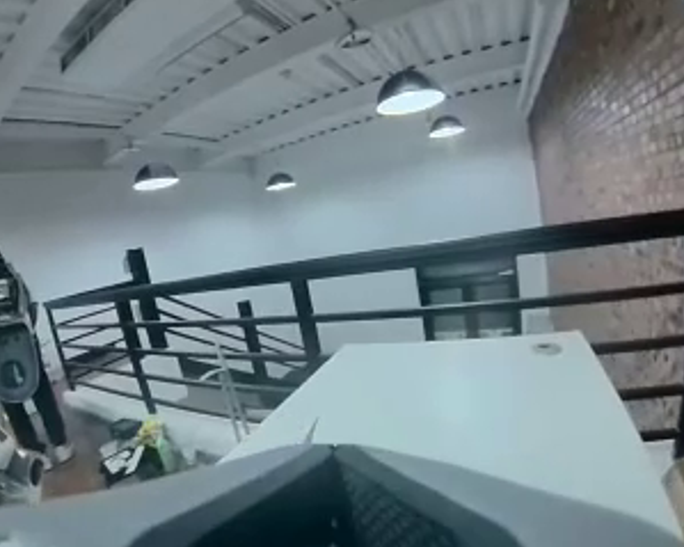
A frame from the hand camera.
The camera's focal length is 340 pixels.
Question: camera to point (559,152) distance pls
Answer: Roughly 3.407 m

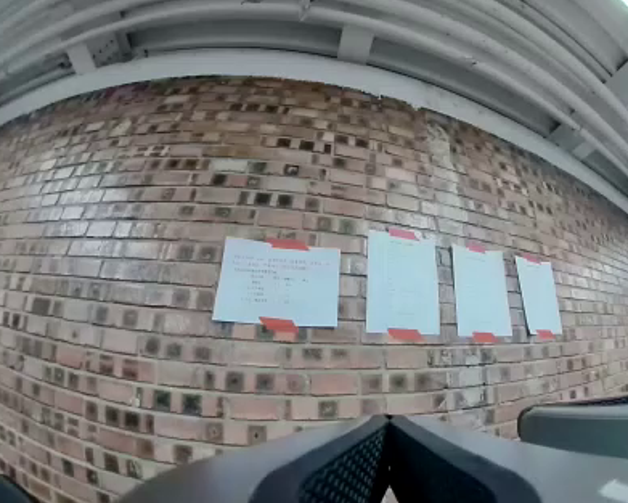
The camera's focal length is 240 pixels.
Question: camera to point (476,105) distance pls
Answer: Roughly 1.161 m

